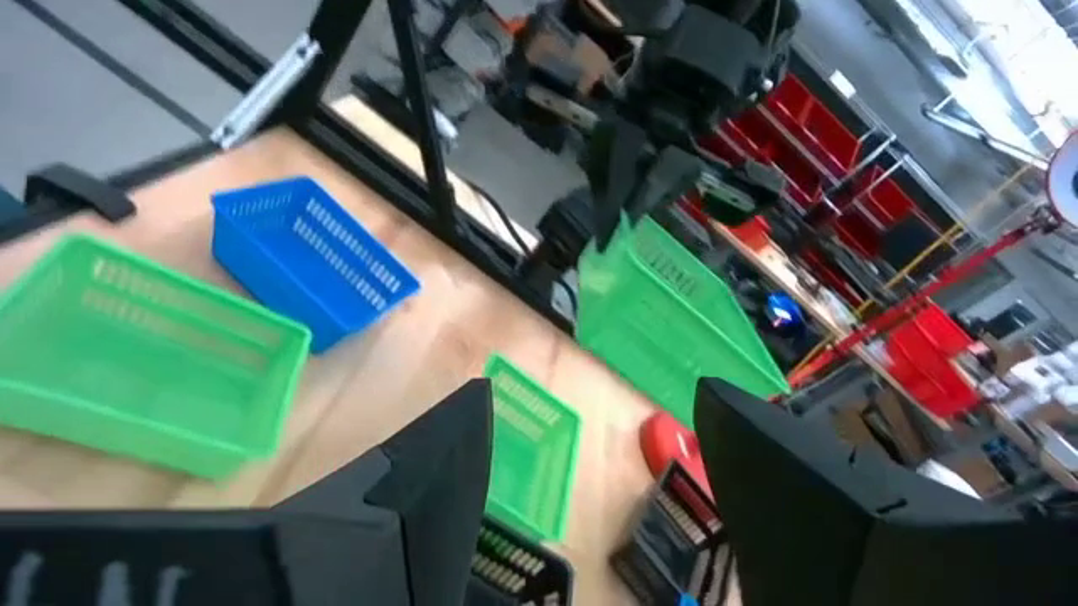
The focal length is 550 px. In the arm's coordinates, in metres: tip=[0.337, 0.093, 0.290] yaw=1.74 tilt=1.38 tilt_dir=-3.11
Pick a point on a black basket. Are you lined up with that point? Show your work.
Black basket: at (522, 578)
Where the gripper would land if it went straight down: below the image
Error right in the image ≈ 0.163 m
Error up in the image ≈ 0.142 m
Image right, in the arm's axes = (cos(yaw), sin(yaw)) = (cos(1.74), sin(1.74)) = (-0.168, 0.986)
Image up, in the arm's axes = (-sin(yaw), cos(yaw)) = (-0.986, -0.168)
Move = error right × image right + error up × image up = 0.163 × (-0.168, 0.986) + 0.142 × (-0.986, -0.168) = (-0.167, 0.137) m
Goal = tip + move = (0.337, 0.093) + (-0.167, 0.137) = (0.170, 0.230) m
Distance to move = √((-0.167)² + 0.137²) = 0.216 m
Lined up (within 0.02 m)? 0.216 ≥ 0.02, so no
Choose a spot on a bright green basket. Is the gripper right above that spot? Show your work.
Bright green basket: at (664, 325)
Where the gripper would land if it went straight down: below the image
Error right in the image ≈ 0.102 m
Error up in the image ≈ 0.159 m
Image right, in the arm's axes = (cos(yaw), sin(yaw)) = (cos(1.74), sin(1.74)) = (-0.168, 0.986)
Image up, in the arm's axes = (-sin(yaw), cos(yaw)) = (-0.986, -0.168)
Move = error right × image right + error up × image up = 0.102 × (-0.168, 0.986) + 0.159 × (-0.986, -0.168) = (-0.174, 0.074) m
Goal = tip + move = (0.337, 0.093) + (-0.174, 0.074) = (0.163, 0.167) m
Distance to move = √((-0.174)² + 0.074²) = 0.189 m
Lined up (within 0.02 m)? 0.189 ≥ 0.02, so no
